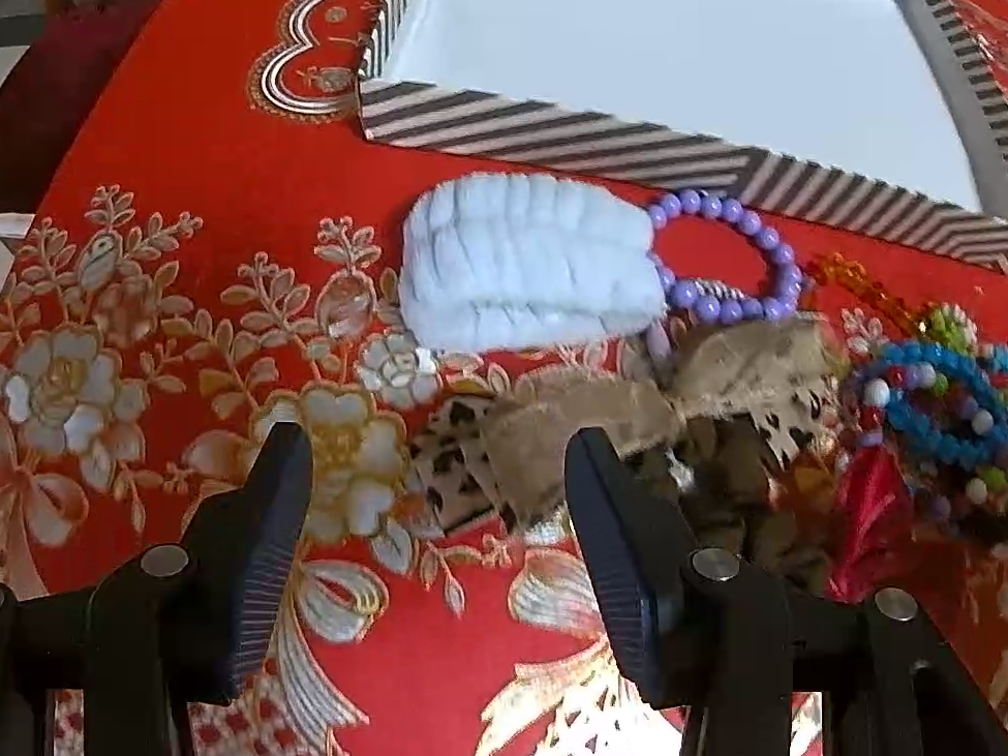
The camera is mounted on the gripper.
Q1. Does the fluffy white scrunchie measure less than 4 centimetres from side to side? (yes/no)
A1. no

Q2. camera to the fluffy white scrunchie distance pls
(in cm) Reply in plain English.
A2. Roughly 17.9 centimetres from the viewpoint.

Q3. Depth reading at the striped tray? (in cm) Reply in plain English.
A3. I'd say 22.7 centimetres.

